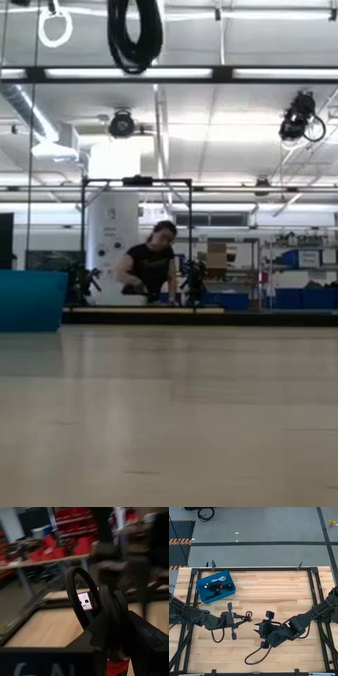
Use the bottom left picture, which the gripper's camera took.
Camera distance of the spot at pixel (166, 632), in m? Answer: 0.431m
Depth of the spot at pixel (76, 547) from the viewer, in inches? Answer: 81.3in
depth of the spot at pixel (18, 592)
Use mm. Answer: 3662mm
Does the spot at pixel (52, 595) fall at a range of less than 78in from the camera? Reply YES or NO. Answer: YES
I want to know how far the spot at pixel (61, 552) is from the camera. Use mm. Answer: 2144mm
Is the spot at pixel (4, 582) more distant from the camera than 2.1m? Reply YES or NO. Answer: YES
